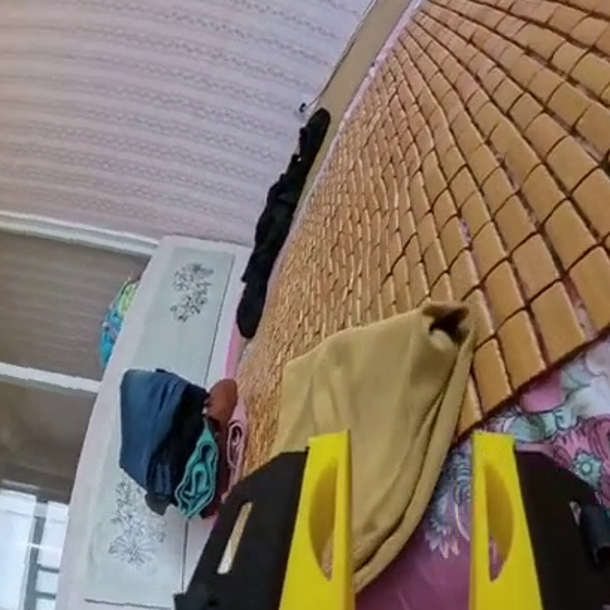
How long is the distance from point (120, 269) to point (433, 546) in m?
2.31

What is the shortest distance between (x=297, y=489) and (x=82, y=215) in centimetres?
239.6

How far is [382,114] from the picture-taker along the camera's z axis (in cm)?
58.9

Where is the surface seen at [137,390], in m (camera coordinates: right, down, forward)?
(-0.396, 0.176, 0.957)

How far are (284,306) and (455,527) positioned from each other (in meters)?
0.70

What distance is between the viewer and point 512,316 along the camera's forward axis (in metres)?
0.18

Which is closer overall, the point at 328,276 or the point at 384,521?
the point at 384,521

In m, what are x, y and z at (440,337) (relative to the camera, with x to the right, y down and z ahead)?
(0.070, 0.015, 0.211)

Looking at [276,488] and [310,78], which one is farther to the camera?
[310,78]

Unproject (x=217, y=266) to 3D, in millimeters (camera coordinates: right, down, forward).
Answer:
(-418, -192, 2051)

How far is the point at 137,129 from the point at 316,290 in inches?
65.43

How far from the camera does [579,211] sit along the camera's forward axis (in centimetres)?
16.4

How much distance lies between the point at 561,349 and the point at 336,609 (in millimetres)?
138

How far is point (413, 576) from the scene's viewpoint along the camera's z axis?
0.658 feet

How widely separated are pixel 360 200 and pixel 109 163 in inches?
71.76

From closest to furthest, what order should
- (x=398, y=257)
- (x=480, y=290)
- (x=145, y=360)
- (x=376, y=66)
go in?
(x=480, y=290) < (x=398, y=257) < (x=376, y=66) < (x=145, y=360)

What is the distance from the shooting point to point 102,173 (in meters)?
1.99

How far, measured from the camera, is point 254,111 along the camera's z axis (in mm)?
1816

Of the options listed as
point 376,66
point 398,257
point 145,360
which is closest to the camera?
point 398,257

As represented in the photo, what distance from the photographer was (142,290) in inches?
73.82

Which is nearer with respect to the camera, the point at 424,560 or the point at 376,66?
the point at 424,560

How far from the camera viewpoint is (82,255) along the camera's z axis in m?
2.17

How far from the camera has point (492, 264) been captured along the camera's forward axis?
8.48 inches
